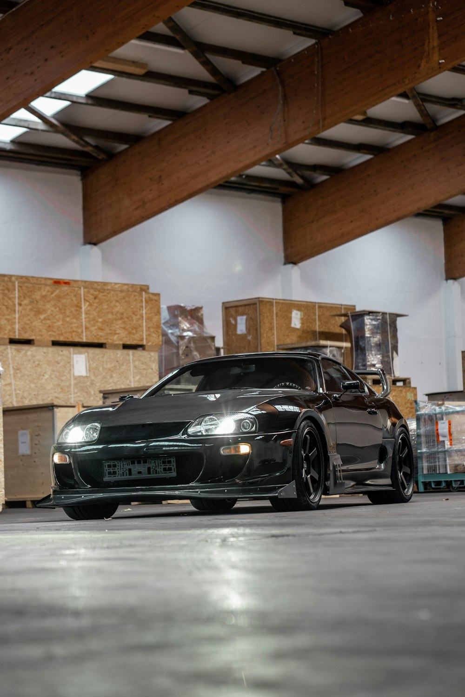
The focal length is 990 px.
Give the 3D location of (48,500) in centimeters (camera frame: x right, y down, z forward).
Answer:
(-142, 117, 762)

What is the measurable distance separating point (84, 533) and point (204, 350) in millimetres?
13725

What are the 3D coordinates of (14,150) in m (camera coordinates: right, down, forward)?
(-4.50, -4.09, 20.48)

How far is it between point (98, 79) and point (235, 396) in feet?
41.1

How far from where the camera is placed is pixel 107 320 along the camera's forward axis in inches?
629

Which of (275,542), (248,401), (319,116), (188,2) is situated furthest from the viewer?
(319,116)

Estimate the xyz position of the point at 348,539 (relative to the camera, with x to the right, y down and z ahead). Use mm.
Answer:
(494, 818, 4242)

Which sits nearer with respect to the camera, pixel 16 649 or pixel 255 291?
pixel 16 649

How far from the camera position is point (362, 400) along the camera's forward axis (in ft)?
28.6

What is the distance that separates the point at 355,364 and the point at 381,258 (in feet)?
28.2

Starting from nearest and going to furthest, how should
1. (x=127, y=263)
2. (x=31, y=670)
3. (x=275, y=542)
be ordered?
1. (x=31, y=670)
2. (x=275, y=542)
3. (x=127, y=263)

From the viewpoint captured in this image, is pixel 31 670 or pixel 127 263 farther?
pixel 127 263

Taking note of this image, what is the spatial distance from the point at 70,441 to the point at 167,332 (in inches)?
457

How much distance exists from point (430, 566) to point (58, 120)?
18179 mm

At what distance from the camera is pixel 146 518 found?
7.43 meters

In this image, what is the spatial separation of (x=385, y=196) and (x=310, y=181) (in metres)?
2.78

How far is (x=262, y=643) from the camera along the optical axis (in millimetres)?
1892

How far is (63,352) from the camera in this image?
15367mm

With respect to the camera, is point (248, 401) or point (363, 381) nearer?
point (248, 401)

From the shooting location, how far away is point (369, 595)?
252cm

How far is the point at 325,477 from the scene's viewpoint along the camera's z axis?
758 cm

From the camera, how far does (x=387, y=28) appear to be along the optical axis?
1606 cm

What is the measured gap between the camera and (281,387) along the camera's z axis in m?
8.16
